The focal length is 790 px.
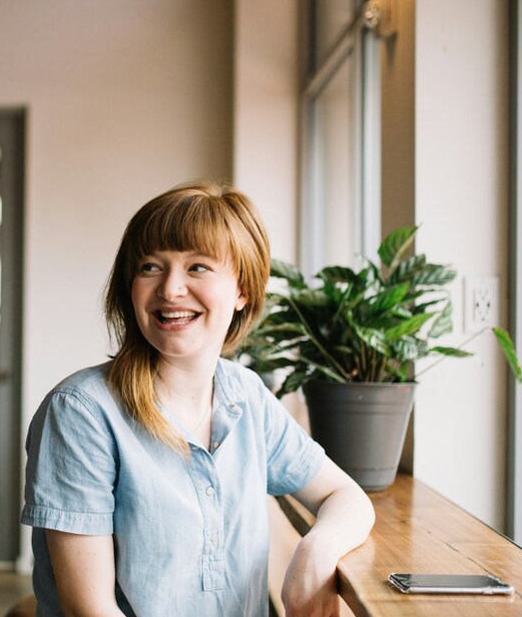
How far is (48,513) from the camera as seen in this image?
1.10 meters

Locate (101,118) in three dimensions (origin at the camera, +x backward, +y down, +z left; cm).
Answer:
(-406, -98, 82)

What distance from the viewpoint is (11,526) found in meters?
4.12

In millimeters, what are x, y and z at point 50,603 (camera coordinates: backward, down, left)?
(-1204, 446, 319)

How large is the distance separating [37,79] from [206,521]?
11.0ft

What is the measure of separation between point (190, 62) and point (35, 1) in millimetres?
833

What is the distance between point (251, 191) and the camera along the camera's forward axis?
152 inches

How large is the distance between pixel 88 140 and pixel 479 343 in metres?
2.79

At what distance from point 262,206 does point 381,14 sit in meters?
1.87

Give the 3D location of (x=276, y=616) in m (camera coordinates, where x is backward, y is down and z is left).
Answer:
(-2.39, 0.93, -0.05)

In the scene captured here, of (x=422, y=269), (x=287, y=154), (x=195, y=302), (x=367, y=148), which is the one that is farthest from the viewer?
(x=287, y=154)

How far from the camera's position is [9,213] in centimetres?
417

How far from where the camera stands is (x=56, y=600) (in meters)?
1.19

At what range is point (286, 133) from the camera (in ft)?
12.7

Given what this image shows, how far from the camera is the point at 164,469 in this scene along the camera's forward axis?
120 centimetres

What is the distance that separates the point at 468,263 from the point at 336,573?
892 mm

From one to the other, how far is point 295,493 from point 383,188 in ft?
2.91

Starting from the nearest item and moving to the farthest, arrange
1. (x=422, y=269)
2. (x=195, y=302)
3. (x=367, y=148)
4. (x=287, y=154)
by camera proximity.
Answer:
(x=195, y=302) < (x=422, y=269) < (x=367, y=148) < (x=287, y=154)

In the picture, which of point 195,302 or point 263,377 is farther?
point 263,377

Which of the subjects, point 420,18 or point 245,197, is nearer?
point 245,197

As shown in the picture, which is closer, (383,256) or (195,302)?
(195,302)

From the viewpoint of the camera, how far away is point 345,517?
1283 millimetres

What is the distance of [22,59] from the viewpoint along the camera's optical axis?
13.2ft
